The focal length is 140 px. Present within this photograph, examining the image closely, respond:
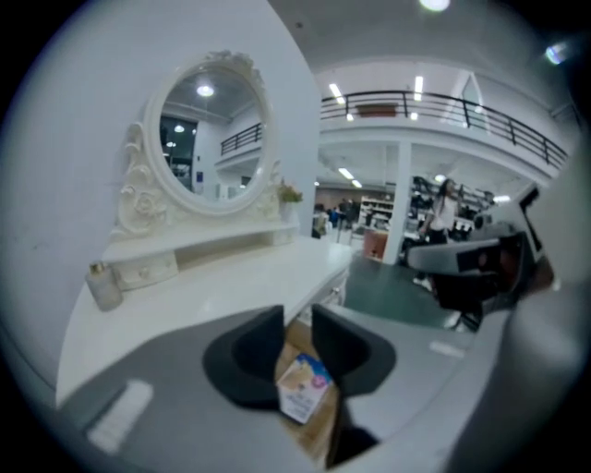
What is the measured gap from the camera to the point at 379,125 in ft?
6.244

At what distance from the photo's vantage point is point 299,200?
0.793 m

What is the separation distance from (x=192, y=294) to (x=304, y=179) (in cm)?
94.6

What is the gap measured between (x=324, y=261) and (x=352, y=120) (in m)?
3.156

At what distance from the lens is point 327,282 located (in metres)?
0.390

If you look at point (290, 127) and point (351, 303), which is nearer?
point (290, 127)

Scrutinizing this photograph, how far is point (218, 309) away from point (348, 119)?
3469mm

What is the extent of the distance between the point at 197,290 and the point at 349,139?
333.8cm

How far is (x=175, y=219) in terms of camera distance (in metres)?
0.356

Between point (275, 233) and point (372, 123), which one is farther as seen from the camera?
point (372, 123)

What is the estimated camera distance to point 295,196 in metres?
0.768

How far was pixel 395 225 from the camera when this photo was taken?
7.375 feet

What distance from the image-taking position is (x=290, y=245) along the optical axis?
0.653 meters

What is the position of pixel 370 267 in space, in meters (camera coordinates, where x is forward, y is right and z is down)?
(2.264, 1.335, 0.520)

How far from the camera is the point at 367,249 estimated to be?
2.964m

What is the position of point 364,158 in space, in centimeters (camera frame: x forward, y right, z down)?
(352.5, 202.7, -235.0)

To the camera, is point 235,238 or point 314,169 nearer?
point 235,238
